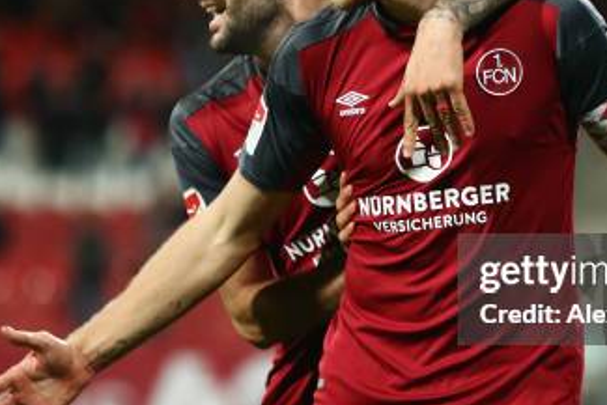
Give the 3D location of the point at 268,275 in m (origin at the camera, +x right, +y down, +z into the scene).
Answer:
(-0.10, 0.20, 10.27)

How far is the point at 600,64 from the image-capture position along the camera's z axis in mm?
8356

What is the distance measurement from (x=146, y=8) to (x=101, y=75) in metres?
6.16

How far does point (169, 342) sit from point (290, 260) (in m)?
13.5

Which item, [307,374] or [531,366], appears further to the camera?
[307,374]

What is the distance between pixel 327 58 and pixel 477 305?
0.74 meters

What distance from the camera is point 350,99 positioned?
861cm

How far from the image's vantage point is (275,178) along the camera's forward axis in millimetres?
9002

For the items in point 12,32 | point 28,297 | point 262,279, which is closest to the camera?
point 262,279

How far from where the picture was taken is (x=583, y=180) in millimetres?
37372

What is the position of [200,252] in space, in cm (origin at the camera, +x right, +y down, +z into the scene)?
(-25, 12, 905)

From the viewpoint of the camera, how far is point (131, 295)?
29.3 feet

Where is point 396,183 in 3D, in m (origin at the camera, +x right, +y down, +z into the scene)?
(0.21, -0.04, 8.46)

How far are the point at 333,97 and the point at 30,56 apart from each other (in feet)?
107

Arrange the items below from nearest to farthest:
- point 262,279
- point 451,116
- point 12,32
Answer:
point 451,116 < point 262,279 < point 12,32

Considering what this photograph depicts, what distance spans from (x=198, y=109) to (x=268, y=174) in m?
1.81

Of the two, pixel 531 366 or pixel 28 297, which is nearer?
pixel 531 366

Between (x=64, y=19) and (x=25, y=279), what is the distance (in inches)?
380

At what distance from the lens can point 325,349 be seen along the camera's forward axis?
8.96m

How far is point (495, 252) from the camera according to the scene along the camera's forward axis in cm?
835

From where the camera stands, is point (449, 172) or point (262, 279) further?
point (262, 279)

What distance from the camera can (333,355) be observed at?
8801 millimetres

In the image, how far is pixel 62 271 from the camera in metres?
32.9
